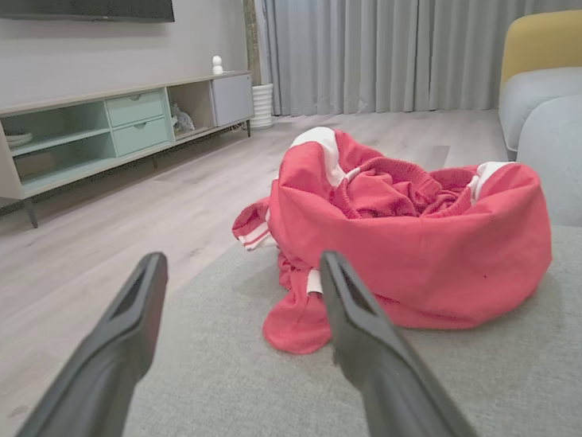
For the spot at pixel (27, 230) and the spot at pixel (382, 420), whose distance to the camera is larger? the spot at pixel (27, 230)
What's the camera's distance to the low TV cabinet at (106, 128)? If it isn't there, say unknown. 187cm
Give the pixel coordinates of the garment. If it isn't there, say unknown. (416, 247)
How far do you reckon the spot at pixel (421, 154) is from the spot at pixel (271, 222)? 205cm
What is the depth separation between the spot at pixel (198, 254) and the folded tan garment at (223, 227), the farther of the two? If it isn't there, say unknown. unknown
